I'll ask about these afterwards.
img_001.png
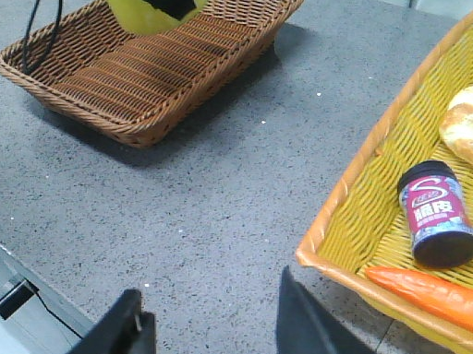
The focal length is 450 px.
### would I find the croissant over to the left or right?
right

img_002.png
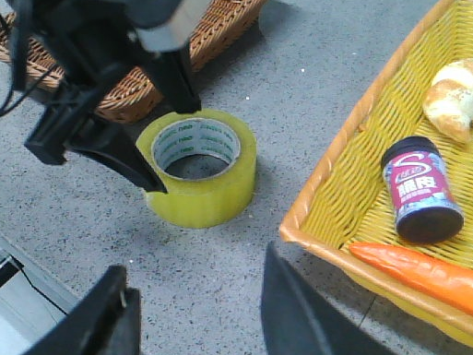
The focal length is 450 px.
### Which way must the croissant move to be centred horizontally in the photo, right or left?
left

